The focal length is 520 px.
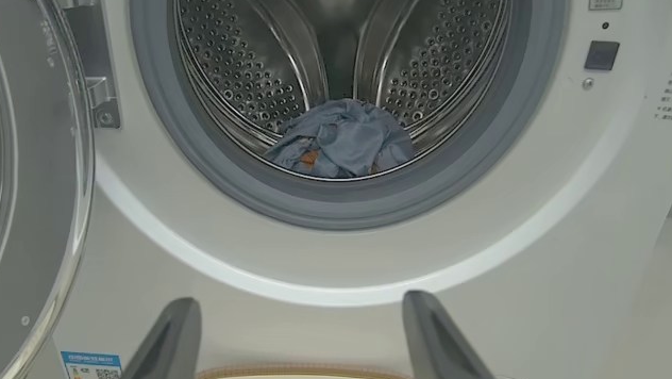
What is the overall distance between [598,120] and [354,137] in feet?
0.686

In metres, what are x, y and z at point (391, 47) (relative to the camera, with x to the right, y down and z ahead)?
(0.071, -0.177, 0.667)

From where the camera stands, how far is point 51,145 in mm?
256

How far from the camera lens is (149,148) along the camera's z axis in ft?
1.339

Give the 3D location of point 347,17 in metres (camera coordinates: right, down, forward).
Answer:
(0.015, -0.216, 0.668)

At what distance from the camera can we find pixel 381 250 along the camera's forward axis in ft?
1.530

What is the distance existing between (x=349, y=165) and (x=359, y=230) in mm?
82

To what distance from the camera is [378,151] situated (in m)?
0.519

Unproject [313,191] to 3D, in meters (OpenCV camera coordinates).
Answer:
(-0.019, 0.003, 0.453)

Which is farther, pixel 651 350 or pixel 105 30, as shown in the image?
pixel 651 350

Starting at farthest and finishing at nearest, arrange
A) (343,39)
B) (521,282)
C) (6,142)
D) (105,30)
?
1. (343,39)
2. (521,282)
3. (105,30)
4. (6,142)

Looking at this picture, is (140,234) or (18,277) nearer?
(18,277)

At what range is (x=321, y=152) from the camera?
0.522 metres

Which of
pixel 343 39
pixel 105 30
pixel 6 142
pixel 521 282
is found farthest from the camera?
pixel 343 39

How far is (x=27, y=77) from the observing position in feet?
0.792

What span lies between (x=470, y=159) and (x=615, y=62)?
120mm

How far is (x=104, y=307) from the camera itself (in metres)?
0.463

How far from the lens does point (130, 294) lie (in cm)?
45.7

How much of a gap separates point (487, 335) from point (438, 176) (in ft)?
0.560

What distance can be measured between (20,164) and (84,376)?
13.11 inches

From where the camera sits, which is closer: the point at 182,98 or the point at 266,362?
the point at 182,98

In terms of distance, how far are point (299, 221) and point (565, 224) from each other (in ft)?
0.712

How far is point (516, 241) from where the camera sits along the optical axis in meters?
0.449
